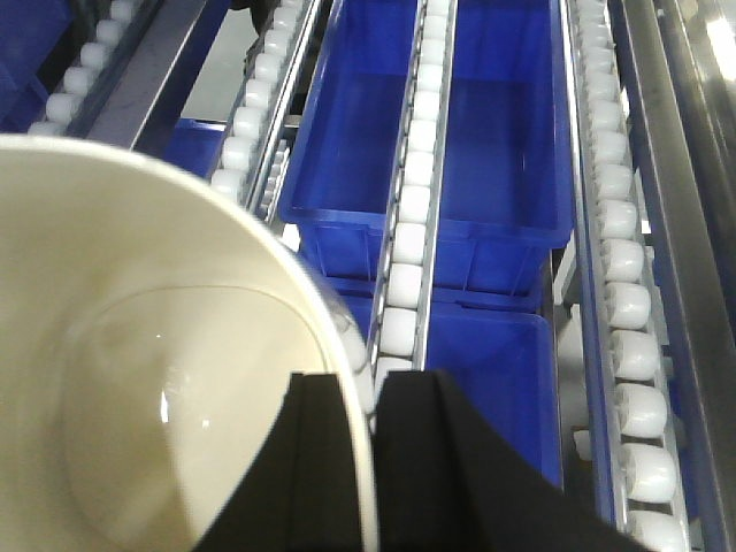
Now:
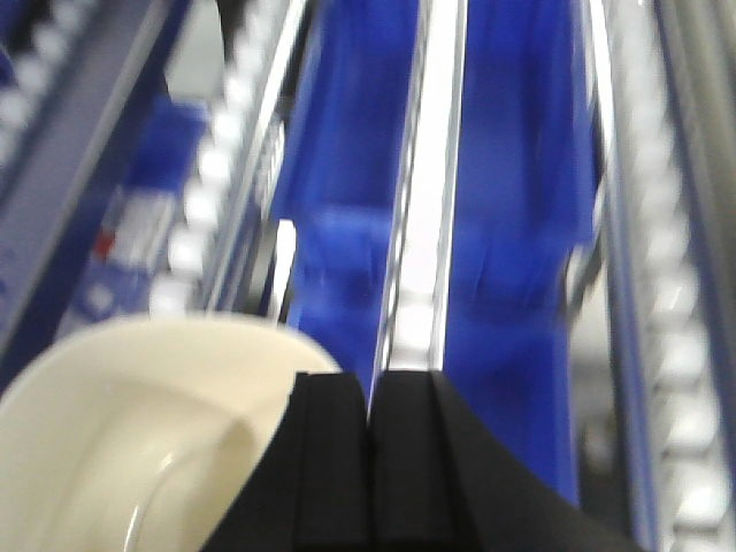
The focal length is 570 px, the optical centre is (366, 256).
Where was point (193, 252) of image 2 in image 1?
hidden
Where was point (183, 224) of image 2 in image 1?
hidden
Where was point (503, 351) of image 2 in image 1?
[491, 345]
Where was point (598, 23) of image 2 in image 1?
[566, 45]
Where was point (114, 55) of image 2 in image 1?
[151, 68]
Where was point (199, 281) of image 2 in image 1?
hidden
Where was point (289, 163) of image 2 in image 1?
[293, 173]
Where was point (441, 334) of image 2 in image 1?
[427, 295]
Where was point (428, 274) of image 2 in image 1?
[417, 248]
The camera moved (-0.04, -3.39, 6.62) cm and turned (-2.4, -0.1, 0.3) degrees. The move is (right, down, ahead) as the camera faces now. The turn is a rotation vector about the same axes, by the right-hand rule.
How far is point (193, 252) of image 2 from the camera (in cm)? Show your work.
In image 1: hidden, so can't triangulate
Estimated depth ≈ 36.3 cm
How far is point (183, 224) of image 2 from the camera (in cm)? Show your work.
In image 1: hidden, so can't triangulate
Estimated depth ≈ 37.3 cm
